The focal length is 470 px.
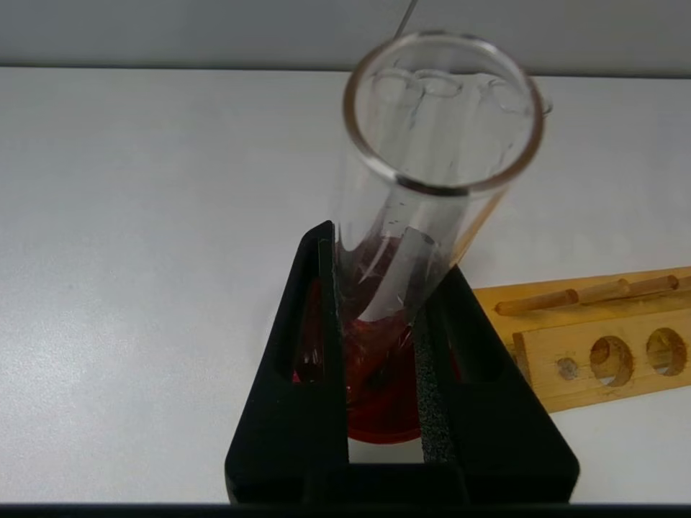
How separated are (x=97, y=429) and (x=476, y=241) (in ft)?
0.807

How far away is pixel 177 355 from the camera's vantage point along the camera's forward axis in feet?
0.816

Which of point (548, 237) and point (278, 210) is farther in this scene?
point (548, 237)

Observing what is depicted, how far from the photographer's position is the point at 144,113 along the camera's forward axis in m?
0.277

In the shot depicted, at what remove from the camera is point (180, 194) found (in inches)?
10.65

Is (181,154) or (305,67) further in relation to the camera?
(305,67)

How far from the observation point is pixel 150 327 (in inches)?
9.80

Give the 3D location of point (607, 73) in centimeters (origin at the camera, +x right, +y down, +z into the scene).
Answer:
(20.6, -14.6, 36.8)

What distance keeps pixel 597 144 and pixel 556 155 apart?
4.0 cm

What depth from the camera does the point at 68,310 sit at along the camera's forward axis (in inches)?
9.50

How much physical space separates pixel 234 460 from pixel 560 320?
20.1cm

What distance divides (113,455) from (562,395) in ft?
0.706

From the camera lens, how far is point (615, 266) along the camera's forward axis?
32.8 centimetres

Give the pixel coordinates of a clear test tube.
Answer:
[428, 186]

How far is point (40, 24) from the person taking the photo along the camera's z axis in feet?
0.795

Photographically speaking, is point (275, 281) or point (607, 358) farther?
point (275, 281)

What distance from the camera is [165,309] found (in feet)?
0.830

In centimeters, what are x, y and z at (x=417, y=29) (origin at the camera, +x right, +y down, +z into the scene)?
(4.5, -14.3, 28.9)
